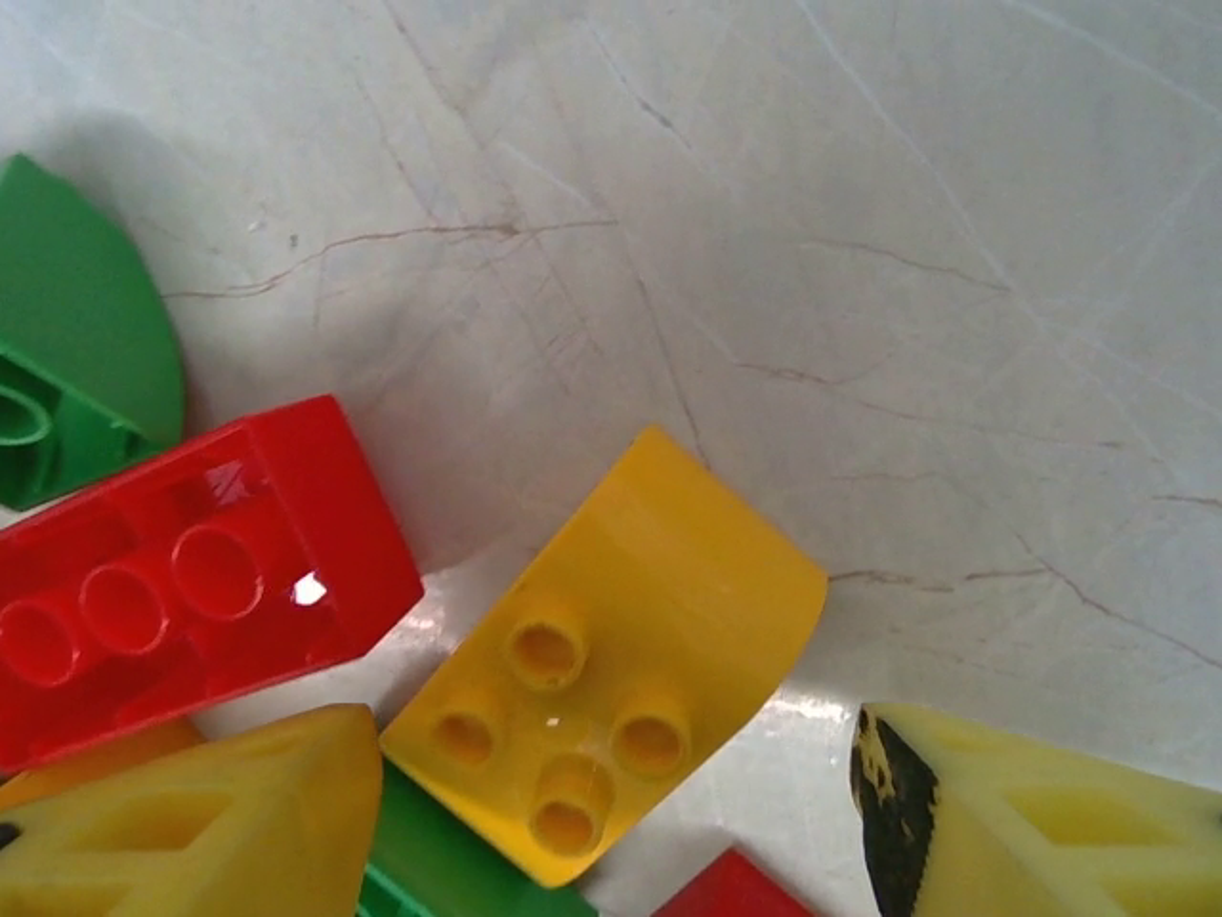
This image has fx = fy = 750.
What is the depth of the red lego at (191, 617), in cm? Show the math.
Actual size ≈ 3.2 cm
Endpoints: (141, 466), (219, 700)
Size in pixels = √((219 − 141)² + (700 − 466)²) = 247 px
Depth = focal length × actual size ÷ size in pixels = 750 × 3.2 ÷ 247 = 9.7 cm
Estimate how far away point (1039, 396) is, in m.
0.091
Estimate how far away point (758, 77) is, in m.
0.089
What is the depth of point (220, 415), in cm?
11.3
